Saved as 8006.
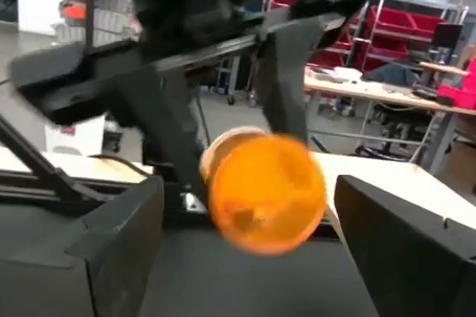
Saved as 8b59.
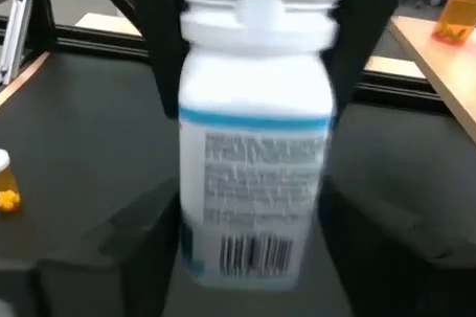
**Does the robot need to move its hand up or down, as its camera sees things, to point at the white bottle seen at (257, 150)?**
up

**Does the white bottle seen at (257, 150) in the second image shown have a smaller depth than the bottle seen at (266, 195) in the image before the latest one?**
yes

